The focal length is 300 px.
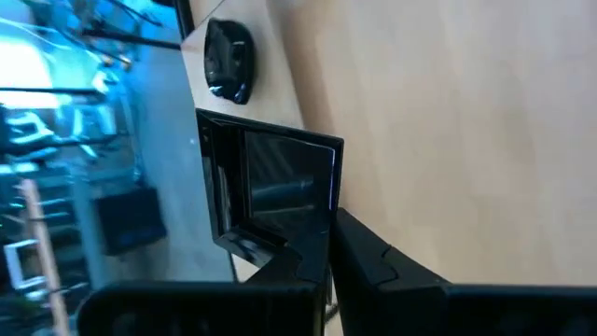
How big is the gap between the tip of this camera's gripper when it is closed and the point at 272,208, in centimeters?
3.6

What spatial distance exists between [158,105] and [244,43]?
2.074m

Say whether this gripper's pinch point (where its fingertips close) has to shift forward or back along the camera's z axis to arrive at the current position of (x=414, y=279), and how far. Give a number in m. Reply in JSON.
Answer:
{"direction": "back", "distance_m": 0.052}

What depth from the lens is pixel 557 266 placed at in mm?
226

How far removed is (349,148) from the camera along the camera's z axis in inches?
13.74

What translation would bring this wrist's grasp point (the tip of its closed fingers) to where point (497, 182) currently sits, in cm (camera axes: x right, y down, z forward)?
(15.4, -0.9, 14.0)

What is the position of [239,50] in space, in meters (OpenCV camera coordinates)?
(-0.073, -0.141, 0.354)

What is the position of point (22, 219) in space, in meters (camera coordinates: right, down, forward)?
(-2.119, 0.373, 2.272)

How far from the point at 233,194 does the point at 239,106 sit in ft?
0.934

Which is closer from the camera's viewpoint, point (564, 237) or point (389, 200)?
point (564, 237)

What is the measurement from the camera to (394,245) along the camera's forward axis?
0.317m

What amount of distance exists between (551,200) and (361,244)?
23.2 centimetres

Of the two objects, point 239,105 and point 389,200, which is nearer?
point 389,200

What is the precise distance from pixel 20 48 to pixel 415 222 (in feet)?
12.507

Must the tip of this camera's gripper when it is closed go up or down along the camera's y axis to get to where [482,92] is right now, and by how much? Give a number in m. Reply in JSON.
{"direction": "up", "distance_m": 0.085}

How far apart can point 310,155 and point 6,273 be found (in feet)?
9.830

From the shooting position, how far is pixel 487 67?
249 millimetres

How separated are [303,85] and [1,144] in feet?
10.265

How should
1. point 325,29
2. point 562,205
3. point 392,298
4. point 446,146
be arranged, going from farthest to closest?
point 325,29 > point 446,146 > point 562,205 > point 392,298

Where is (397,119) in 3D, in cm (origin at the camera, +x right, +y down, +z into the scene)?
(9.8, -5.2, 30.6)

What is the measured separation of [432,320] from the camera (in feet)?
0.122

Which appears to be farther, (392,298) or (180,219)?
(180,219)

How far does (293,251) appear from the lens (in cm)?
7.1

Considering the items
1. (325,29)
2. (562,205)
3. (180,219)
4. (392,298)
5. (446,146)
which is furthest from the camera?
(180,219)

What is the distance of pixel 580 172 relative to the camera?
215 millimetres

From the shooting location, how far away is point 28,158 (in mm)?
2441

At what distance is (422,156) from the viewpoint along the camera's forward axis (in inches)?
11.47
